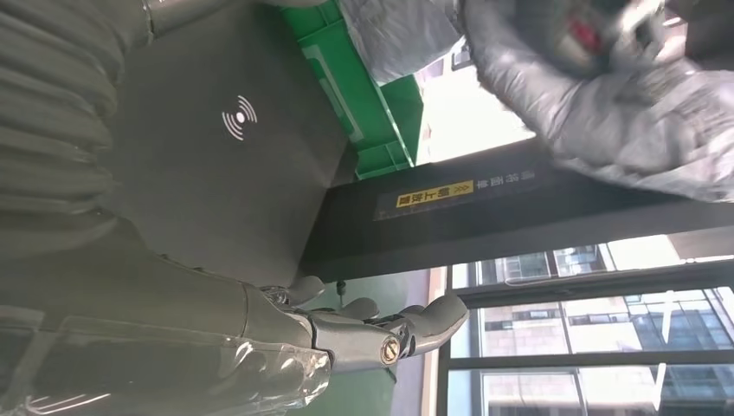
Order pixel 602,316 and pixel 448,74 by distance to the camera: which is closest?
Pixel 602,316, I think.
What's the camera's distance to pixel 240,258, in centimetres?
About 38 centimetres.
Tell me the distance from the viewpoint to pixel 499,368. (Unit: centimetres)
Looks like 277 centimetres.
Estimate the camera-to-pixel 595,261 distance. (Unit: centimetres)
Depth: 309 centimetres.
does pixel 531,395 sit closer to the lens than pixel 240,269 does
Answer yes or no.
No
